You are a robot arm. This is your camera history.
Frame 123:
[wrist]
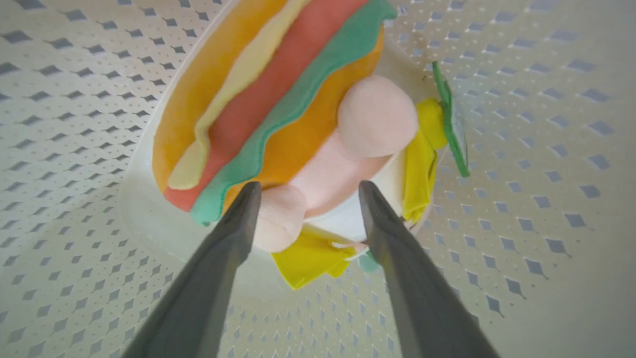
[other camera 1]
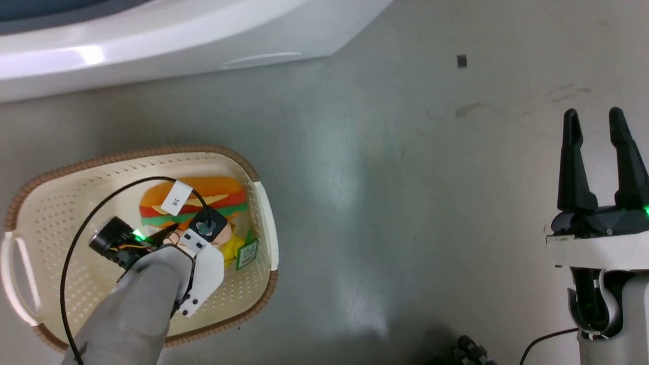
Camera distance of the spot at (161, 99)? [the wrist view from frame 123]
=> It's roughly 177 mm from the lens.
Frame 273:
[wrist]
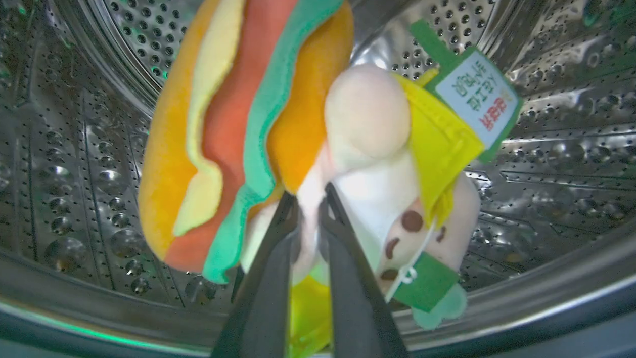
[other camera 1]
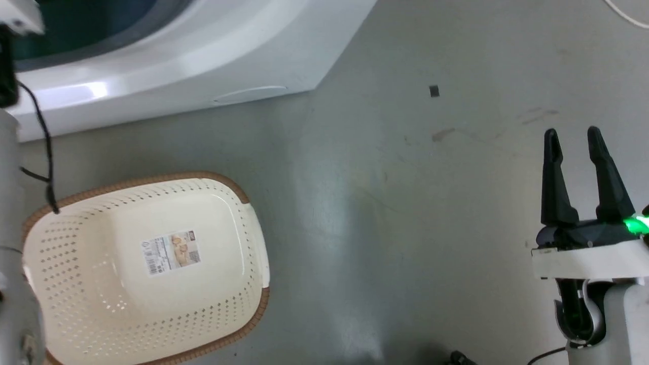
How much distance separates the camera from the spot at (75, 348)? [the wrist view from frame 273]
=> 92 mm, roughly.
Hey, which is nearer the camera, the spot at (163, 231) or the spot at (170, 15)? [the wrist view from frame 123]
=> Going with the spot at (170, 15).
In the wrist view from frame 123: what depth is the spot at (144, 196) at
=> It's roughly 215 mm from the lens.
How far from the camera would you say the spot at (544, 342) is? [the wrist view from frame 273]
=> Its depth is about 103 mm.
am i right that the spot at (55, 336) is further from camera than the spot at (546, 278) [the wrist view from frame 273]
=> no
